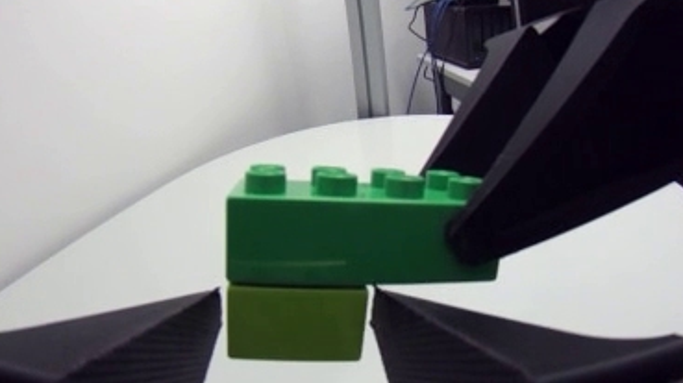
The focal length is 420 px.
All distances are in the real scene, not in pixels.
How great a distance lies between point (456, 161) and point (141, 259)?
51.9cm

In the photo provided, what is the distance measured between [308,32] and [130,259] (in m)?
0.748

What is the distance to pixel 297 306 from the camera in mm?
89

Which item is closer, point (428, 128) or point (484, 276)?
point (484, 276)

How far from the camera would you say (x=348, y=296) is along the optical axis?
3.55 inches

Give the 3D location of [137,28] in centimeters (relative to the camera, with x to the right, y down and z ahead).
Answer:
(-35.0, -28.8, 63.5)

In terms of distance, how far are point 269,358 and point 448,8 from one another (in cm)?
127.5

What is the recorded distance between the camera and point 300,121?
3.548 feet

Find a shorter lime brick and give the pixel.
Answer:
(297,322)

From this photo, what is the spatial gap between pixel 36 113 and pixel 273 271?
63.3 cm

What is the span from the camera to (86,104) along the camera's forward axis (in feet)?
1.921

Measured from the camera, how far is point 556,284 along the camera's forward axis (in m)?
0.411

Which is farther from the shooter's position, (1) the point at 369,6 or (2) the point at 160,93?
(1) the point at 369,6

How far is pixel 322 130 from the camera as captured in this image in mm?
877

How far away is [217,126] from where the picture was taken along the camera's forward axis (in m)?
0.850

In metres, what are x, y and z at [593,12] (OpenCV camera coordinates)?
(0.066, -0.045, 0.087)

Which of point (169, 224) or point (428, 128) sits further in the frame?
point (428, 128)

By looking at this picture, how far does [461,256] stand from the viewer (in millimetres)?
89
